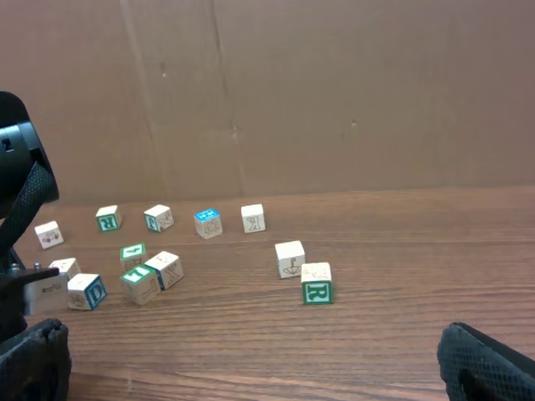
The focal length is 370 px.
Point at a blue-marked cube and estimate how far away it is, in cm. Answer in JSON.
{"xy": [87, 291], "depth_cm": 41.2}
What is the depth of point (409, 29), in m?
0.51
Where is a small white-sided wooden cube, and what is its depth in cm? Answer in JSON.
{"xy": [290, 251], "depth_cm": 41.9}
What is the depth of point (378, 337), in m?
0.33
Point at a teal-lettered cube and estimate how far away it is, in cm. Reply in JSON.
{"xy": [316, 270], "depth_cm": 38.1}
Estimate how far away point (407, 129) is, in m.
0.57
